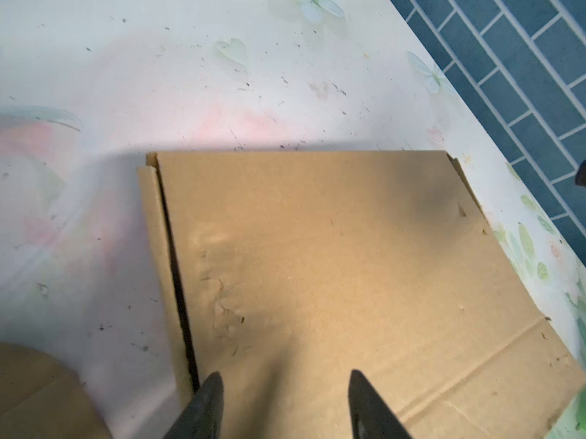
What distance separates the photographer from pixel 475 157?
0.414 meters

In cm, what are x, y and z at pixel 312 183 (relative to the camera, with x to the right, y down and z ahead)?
(1.3, -2.2, 17.0)

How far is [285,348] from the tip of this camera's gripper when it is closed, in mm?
26

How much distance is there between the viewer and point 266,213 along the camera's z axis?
0.473 feet

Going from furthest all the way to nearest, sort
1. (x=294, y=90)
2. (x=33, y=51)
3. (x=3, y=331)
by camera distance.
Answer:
(x=294, y=90)
(x=33, y=51)
(x=3, y=331)

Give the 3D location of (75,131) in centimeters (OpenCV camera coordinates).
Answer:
(-15.0, -5.6, 16.9)

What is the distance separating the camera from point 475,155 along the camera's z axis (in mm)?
417

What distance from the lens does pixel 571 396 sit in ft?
0.629

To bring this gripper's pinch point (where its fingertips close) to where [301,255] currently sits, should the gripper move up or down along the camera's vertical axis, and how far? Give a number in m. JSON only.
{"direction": "up", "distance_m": 0.038}

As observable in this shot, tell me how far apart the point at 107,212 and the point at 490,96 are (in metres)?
0.639

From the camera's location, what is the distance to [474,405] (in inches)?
5.79

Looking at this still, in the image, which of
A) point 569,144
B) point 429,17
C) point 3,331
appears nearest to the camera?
point 3,331

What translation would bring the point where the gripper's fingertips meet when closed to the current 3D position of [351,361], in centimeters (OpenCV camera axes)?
(3.5, 1.2, 3.7)

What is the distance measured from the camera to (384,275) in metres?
0.161

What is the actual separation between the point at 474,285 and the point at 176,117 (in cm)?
27.0

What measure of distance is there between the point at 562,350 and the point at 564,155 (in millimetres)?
406

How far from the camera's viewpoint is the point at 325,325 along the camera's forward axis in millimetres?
129

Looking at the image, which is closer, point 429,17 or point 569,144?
point 569,144

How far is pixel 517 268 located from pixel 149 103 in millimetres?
473

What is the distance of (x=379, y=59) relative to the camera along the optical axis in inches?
15.56

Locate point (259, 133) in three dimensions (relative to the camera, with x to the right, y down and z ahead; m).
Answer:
(-0.032, -0.075, 0.239)

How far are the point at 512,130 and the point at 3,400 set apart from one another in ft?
2.348

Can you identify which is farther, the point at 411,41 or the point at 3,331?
the point at 411,41

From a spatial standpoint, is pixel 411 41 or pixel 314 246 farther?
pixel 411 41

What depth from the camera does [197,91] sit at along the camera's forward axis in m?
0.227

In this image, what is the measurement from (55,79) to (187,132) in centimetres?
9.1

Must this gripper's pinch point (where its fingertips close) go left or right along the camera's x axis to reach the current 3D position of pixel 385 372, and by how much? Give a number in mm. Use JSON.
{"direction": "right", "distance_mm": 55}
